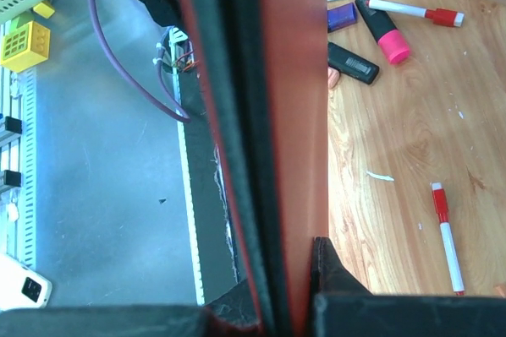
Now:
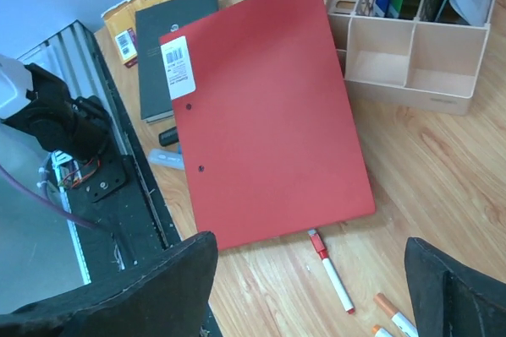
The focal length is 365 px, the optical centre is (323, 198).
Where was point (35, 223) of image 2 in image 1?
[147, 101]
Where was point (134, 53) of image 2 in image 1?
out of view
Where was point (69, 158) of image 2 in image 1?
[185, 37]
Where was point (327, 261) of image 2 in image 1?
[445, 226]
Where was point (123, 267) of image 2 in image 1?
[220, 168]
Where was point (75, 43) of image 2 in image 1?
out of view
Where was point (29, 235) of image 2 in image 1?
[141, 112]
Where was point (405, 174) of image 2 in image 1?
out of view
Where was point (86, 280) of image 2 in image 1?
[185, 173]
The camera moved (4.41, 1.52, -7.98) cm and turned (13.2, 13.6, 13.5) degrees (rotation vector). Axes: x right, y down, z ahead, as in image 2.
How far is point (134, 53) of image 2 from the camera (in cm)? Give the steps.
Match in image 1: out of view, so can't triangulate
Depth ≈ 63.7 cm
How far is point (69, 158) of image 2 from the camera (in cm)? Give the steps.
Match in image 1: (185, 37)
Lens distortion: small
Without the rotation = (185, 37) rotated by (-13.2, -13.6, -13.5) degrees = (60, 163)
Disparity in x = 60 - 69 = -9 px, too small to triangulate
Depth ≈ 61.2 cm
